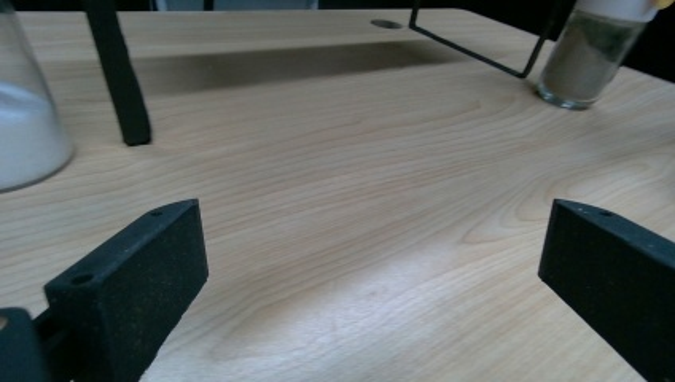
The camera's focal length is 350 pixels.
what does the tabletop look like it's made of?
it looks like light-colored wood or a wood-grain laminate.
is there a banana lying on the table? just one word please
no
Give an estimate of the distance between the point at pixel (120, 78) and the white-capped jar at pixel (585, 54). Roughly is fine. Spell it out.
forty-one centimetres
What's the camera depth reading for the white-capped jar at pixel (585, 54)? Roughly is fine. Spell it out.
thirty-four centimetres
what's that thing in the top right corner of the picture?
it's a clear jar with a pale lid and something grayish-brown inside.
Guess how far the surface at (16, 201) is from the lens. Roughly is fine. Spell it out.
seventeen centimetres
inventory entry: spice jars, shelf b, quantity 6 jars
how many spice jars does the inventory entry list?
the entry lists 6 jars.
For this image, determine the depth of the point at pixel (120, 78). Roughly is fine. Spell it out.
twenty centimetres
